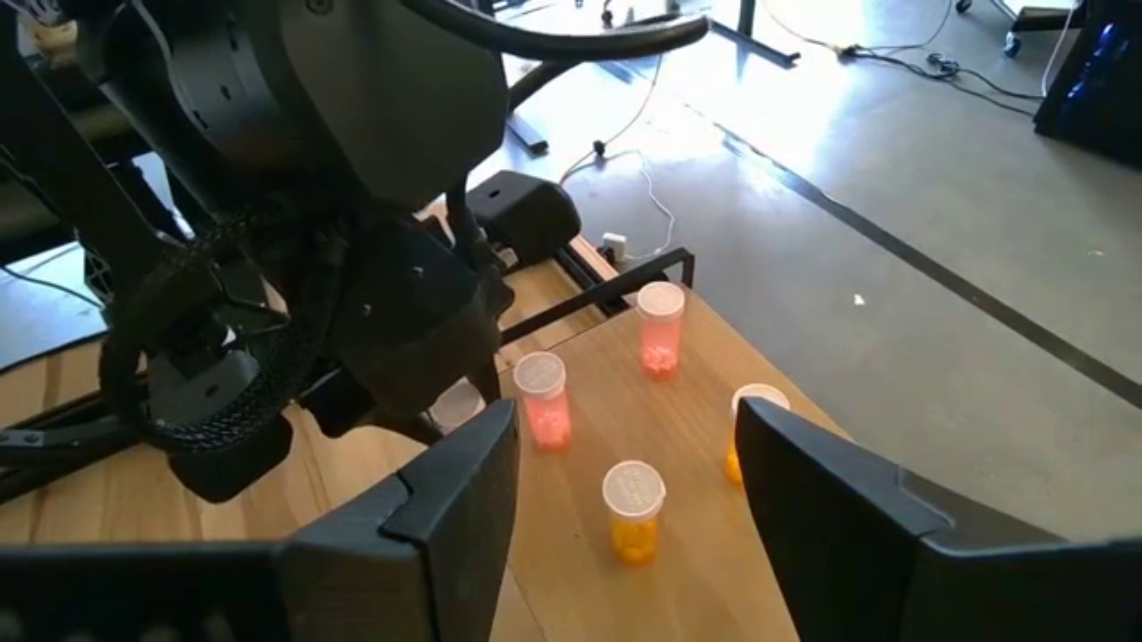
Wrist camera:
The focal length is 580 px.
Input: How wide is the white cap seen at [632, 482] from the gripper's point of view (m)?
Output: 0.026
Input: Given the pink bottle seen at [661, 296] and the white cap seen at [632, 482], return the one closer to the camera.
Output: white cap
